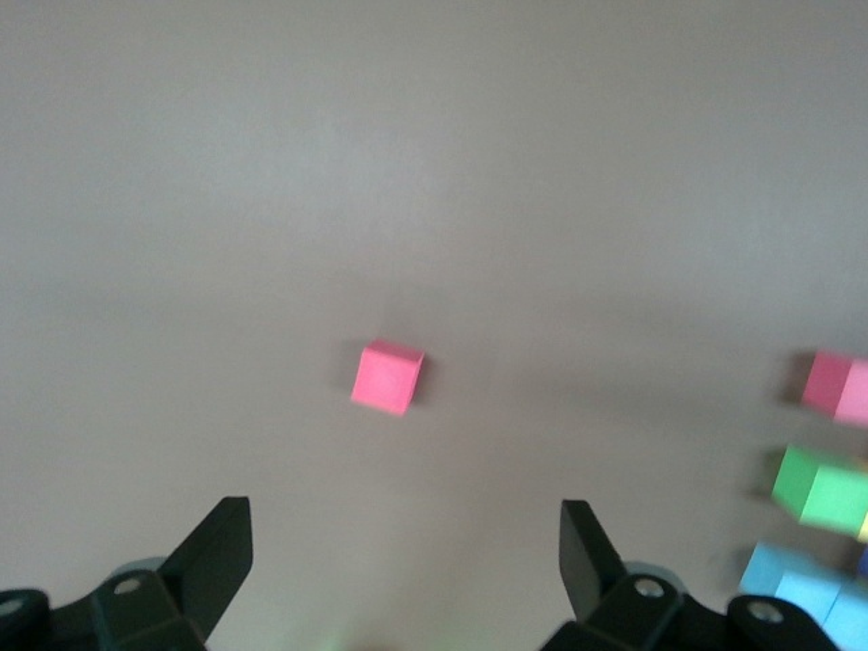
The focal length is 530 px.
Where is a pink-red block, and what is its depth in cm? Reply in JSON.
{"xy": [836, 392], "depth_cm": 53.9}
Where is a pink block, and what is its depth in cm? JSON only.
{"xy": [389, 365], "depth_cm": 57.5}
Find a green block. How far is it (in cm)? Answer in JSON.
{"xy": [821, 487], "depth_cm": 55.3}
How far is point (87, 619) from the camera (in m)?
0.101
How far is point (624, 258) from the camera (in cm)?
58.5
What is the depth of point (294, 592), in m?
0.711
